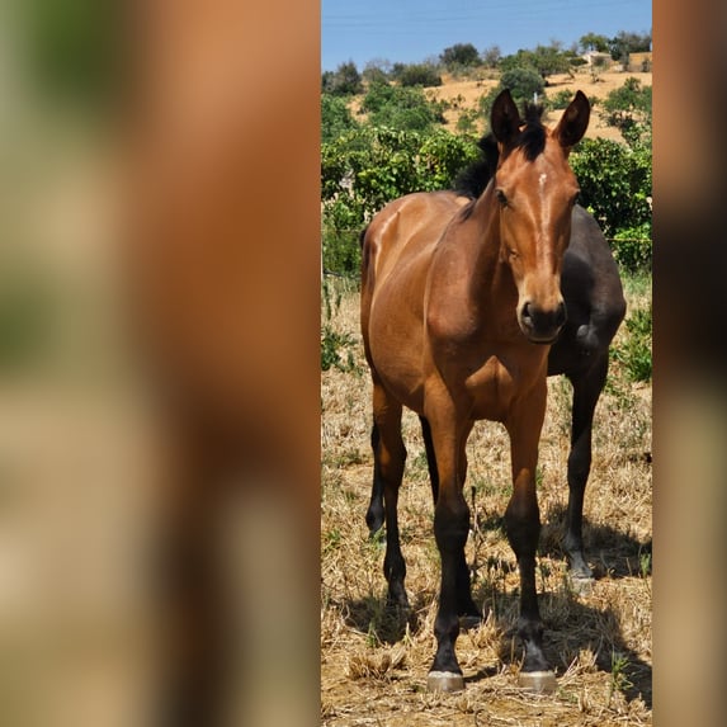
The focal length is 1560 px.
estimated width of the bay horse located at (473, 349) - 0.53 metres.
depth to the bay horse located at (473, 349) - 4.55 metres.
